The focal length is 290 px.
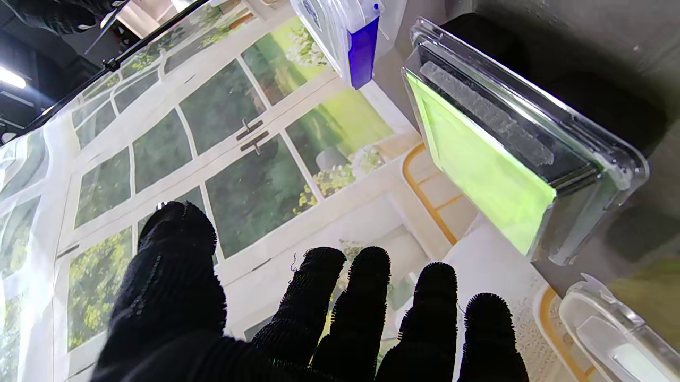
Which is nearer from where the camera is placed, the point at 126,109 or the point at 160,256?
the point at 160,256

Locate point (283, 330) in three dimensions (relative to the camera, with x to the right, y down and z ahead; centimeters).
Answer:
(-1.6, 4.2, 9.7)

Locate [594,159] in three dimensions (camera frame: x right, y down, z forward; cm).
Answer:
(11.1, -1.8, 12.2)

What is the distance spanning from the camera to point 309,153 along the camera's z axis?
56.2cm

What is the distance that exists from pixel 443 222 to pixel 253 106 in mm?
490

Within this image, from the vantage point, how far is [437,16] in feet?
0.768

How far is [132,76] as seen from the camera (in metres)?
0.898

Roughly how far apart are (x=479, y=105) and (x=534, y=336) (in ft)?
1.190

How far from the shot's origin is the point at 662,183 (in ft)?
0.466

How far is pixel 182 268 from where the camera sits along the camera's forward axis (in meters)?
0.070

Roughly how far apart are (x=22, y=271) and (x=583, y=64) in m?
1.103

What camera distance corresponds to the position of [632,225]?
17.9 cm

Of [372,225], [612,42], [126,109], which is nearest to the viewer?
[612,42]

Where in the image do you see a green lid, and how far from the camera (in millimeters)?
(489, 159), 165 millimeters

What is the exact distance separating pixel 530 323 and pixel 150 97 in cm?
100.4

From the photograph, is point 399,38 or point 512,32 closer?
point 512,32

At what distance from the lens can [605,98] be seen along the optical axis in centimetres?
13.8

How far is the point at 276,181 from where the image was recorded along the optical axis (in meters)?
0.559
